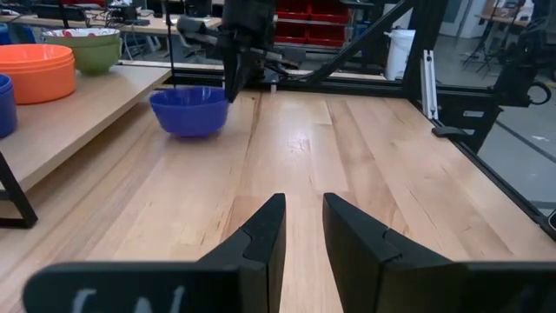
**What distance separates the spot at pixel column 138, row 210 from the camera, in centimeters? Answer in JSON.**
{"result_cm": 29.2}

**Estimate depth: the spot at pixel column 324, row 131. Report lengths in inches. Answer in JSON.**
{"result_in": 18.9}

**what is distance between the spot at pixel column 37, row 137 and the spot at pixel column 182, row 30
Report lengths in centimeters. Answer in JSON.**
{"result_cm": 22.0}

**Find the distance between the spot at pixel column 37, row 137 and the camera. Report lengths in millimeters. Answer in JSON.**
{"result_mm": 318}

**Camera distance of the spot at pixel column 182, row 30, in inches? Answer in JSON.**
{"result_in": 15.2}

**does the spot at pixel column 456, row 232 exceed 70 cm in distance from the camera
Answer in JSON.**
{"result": false}

